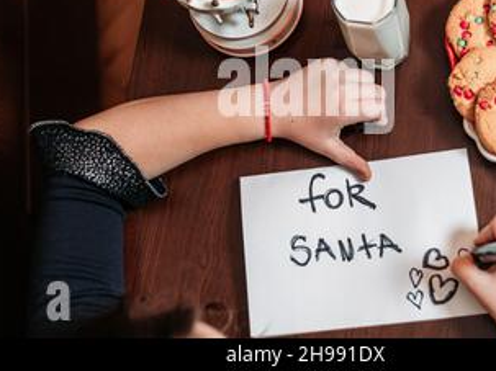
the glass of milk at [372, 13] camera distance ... 100.1cm
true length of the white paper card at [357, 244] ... 19.8cm
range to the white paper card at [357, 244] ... 105.3cm
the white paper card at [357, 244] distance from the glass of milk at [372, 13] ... 19.8cm
